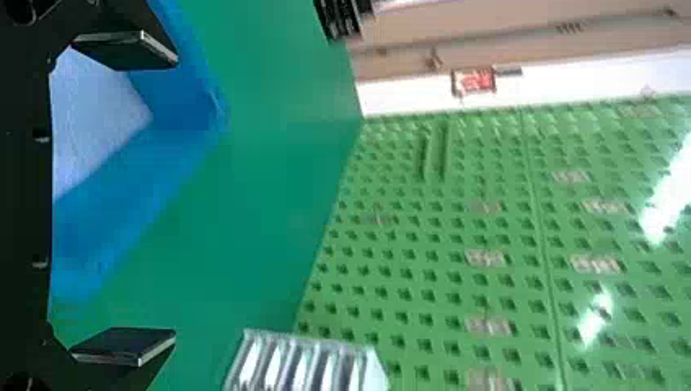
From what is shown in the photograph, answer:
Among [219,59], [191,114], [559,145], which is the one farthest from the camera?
[559,145]

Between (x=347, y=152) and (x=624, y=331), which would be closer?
(x=624, y=331)

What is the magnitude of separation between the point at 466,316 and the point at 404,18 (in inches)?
66.50

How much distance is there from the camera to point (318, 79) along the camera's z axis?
88.6 centimetres

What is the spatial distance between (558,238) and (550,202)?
0.338ft

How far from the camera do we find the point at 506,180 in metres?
0.886

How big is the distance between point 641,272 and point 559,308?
0.170 m

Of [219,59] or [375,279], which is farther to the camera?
[375,279]

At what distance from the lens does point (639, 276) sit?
0.645 m

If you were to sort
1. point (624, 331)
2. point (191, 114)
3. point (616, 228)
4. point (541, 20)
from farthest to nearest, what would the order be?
point (541, 20)
point (616, 228)
point (624, 331)
point (191, 114)

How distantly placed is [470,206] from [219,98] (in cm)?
66.0

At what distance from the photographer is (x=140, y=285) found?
0.404m

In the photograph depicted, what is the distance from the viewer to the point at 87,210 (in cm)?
29.2

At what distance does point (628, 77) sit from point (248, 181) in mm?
1350

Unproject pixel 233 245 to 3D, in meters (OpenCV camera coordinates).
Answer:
(-0.182, 0.075, 0.564)

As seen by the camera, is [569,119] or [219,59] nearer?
[219,59]

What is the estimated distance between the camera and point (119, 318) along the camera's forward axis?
0.378 m

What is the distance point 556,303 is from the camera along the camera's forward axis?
2.122 feet

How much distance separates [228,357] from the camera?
54.6cm

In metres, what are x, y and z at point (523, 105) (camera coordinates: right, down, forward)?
(0.544, -0.289, 1.077)

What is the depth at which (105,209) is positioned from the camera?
0.289 m

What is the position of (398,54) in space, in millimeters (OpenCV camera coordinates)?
(254, -716, 1740)

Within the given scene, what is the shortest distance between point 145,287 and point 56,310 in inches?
3.75
